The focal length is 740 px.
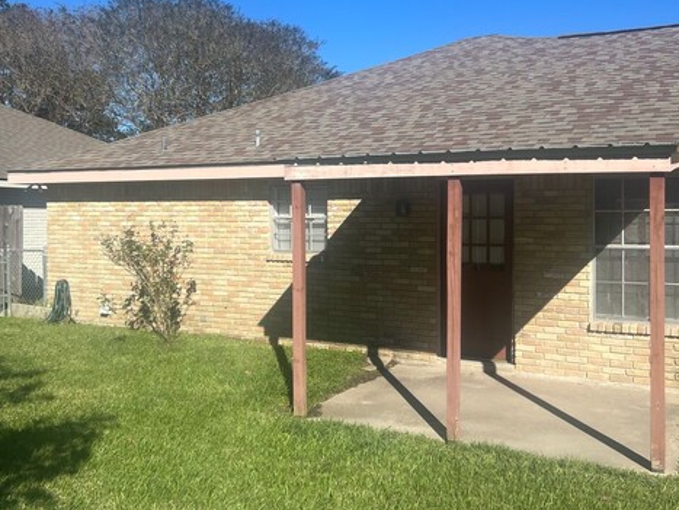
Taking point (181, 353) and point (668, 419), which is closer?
point (668, 419)

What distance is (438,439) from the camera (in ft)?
20.6

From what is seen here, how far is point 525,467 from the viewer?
18.2ft

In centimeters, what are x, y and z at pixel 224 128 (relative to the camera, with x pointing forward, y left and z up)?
(1246, 196, 216)

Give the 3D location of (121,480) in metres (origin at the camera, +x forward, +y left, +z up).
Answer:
(5.29, 1.55, -1.60)

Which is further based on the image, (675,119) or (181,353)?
(181,353)

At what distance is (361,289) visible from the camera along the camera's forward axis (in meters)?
10.0

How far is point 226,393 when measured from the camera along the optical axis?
7689mm

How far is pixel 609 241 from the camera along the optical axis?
8324mm

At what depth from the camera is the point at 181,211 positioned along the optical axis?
37.6ft

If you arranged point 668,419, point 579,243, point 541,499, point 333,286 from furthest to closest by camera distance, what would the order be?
point 333,286 → point 579,243 → point 668,419 → point 541,499

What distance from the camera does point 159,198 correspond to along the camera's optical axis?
11.7 metres

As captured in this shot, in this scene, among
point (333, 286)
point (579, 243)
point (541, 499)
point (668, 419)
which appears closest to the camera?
point (541, 499)

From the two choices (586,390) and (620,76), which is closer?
(586,390)

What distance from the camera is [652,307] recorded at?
18.3ft

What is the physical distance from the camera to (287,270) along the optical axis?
34.8 feet

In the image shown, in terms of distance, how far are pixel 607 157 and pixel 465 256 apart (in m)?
3.57

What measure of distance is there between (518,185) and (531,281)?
1147mm

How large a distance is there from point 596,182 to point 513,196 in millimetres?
953

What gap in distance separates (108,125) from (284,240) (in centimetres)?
2623

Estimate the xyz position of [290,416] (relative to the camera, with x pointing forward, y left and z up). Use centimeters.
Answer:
(692, 46, -150)

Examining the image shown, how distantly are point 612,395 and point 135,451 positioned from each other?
4.87 meters

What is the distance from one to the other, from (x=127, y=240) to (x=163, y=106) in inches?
960
